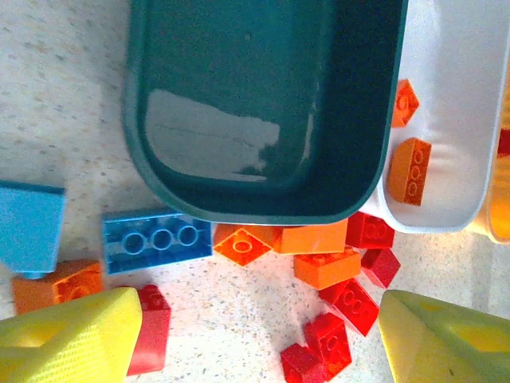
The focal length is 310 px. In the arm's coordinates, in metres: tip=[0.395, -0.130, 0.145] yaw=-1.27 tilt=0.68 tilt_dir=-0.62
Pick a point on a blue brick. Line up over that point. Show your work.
Blue brick: pixel (142, 239)
Going straight down, the gripper lands at: (162, 235)
Gap right in the image ≈ -0.012 m
Gap up in the image ≈ -0.002 m
Image right, in the arm's axes = (cos(yaw), sin(yaw)) = (cos(-1.27), sin(-1.27)) = (0.296, -0.955)
Image up, in the arm's axes = (-sin(yaw), cos(yaw)) = (0.955, 0.296)
Move = gap right × image right + gap up × image up = -0.012 × (0.296, -0.955) + (-0.002) × (0.955, 0.296) = (-0.005, 0.011) m
New position = tip + move = (0.395, -0.130) + (-0.005, 0.011) = (0.390, -0.119) m
Distance to move = √((-0.005)² + 0.011²) = 0.012 m
Already lined up (within 0.02 m)? 0.012 < 0.02, so yes
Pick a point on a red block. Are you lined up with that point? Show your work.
Red block: pixel (379, 263)
Going straight down, the gripper lands at: (162, 235)
Gap right in the image ≈ 0.211 m
Gap up in the image ≈ -0.055 m
Image right, in the arm's axes = (cos(yaw), sin(yaw)) = (cos(-1.27), sin(-1.27)) = (0.296, -0.955)
Image up, in the arm's axes = (-sin(yaw), cos(yaw)) = (0.955, 0.296)
Move = gap right × image right + gap up × image up = 0.211 × (0.296, -0.955) + (-0.055) × (0.955, 0.296) = (0.010, -0.218) m
New position = tip + move = (0.395, -0.130) + (0.010, -0.218) = (0.405, -0.348) m
Distance to move = √(0.010² + (-0.218)²) = 0.218 m
Lined up (within 0.02 m)? 0.218 ≥ 0.02, so no
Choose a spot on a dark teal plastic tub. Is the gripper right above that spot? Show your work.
Dark teal plastic tub: pixel (259, 100)
Going straight down, the gripper lands at: (162, 235)
Gap right in the image ≈ 0.076 m
Gap up in the image ≈ 0.089 m
Image right, in the arm's axes = (cos(yaw), sin(yaw)) = (cos(-1.27), sin(-1.27)) = (0.296, -0.955)
Image up, in the arm's axes = (-sin(yaw), cos(yaw)) = (0.955, 0.296)
Move = gap right × image right + gap up × image up = 0.076 × (0.296, -0.955) + 0.089 × (0.955, 0.296) = (0.107, -0.046) m
New position = tip + move = (0.395, -0.130) + (0.107, -0.046) = (0.502, -0.176) m
Distance to move = √(0.107² + (-0.046)²) = 0.116 m
Lined up (within 0.02 m)? 0.116 ≥ 0.02, so no
